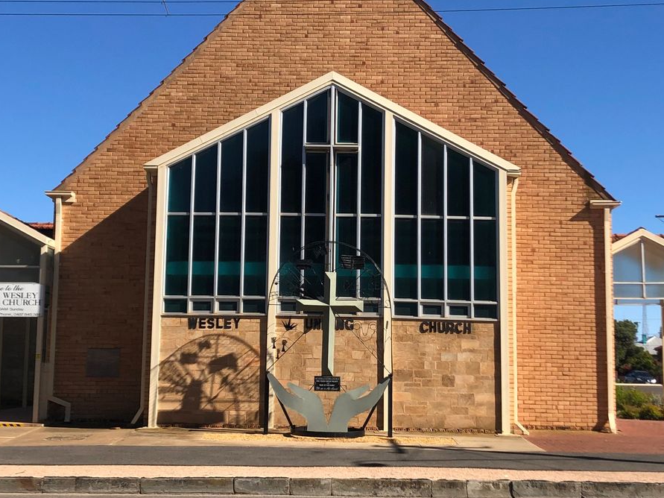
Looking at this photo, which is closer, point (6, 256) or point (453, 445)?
point (453, 445)

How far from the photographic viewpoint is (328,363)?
1626 cm

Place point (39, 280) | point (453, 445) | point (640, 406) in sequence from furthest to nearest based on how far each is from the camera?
point (640, 406) → point (39, 280) → point (453, 445)

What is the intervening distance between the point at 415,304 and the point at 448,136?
3.73 metres

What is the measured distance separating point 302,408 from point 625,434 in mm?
7516

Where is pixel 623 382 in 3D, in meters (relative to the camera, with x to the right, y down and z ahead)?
(20.07, 9.15, 55.23)

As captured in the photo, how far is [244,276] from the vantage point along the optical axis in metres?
17.4

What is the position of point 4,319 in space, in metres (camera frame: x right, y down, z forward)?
(-9.31, 2.00, 22.75)

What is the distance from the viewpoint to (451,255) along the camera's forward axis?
685 inches

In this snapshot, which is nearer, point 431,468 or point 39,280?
point 431,468

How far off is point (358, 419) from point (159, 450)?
4.90 metres

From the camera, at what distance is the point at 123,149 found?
1949 cm

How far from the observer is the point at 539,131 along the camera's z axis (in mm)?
19183

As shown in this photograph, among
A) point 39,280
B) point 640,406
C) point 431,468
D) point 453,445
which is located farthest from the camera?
point 640,406

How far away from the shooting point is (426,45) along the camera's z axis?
64.6ft

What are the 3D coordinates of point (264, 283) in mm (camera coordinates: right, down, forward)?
(-1445, 745, 17261)

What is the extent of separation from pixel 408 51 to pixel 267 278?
687cm

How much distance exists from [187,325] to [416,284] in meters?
5.01

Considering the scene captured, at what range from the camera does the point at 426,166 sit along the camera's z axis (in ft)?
57.7

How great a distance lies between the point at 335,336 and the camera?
17.1m

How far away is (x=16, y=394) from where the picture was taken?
22.9 m

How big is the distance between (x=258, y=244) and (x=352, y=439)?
15.1ft

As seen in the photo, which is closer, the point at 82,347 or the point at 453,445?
the point at 453,445
